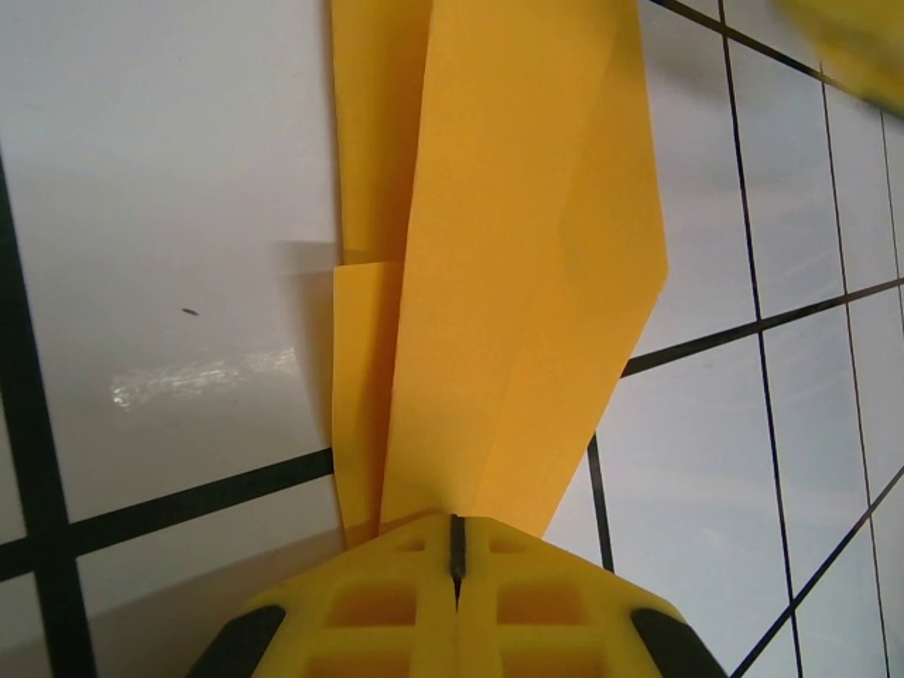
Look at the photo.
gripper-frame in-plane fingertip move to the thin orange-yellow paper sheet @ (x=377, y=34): 14 millimetres to the left and 77 millimetres up.
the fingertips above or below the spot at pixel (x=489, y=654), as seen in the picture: Above.
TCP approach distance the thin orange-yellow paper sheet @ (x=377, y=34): 37 millimetres.
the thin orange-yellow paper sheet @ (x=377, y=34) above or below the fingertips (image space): Above.
